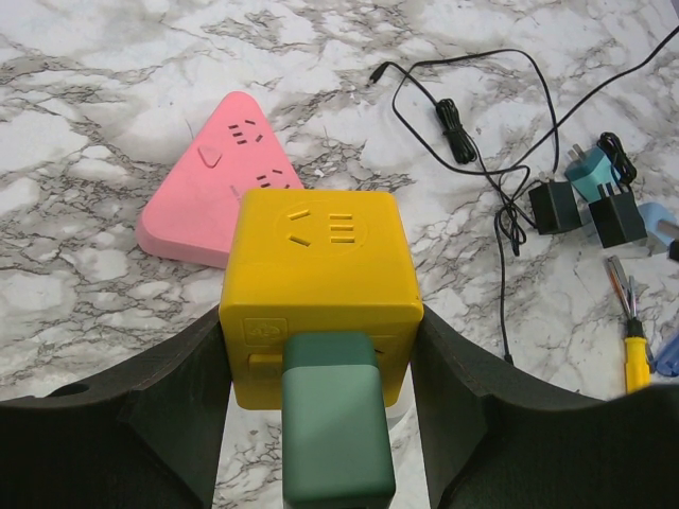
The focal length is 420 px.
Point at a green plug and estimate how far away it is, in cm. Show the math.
Location: (334, 425)
Endpoints: (282, 421), (385, 420)
Apparent size = sqrt((385 - 282)^2 + (421 - 420)^2) = 103 px
Actual size ≈ 2.5 cm
Depth = focal length * actual size / apparent size = 420 * 2.5 / 103 = 10.2 cm
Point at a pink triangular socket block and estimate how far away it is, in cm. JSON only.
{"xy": [207, 186], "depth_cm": 27.1}
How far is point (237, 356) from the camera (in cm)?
12.6
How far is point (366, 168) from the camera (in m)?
0.366
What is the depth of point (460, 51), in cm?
44.1
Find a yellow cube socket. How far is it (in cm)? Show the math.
Location: (319, 280)
Endpoints: (220, 300), (420, 296)
Apparent size = sqrt((420 - 220)^2 + (300 - 296)^2) = 200 px
Actual size ≈ 5.7 cm
Depth = focal length * actual size / apparent size = 420 * 5.7 / 200 = 12.0 cm
